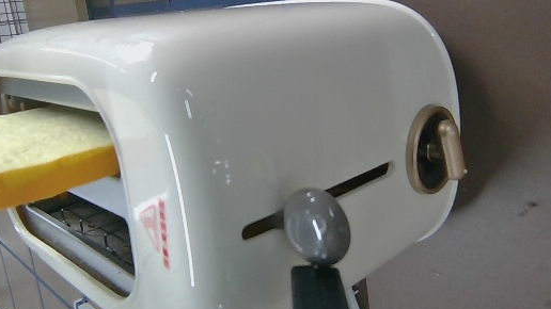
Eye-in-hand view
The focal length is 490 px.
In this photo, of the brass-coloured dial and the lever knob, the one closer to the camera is the lever knob.
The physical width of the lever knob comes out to 2 cm.
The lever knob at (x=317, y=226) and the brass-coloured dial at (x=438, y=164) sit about 9 cm from each other.
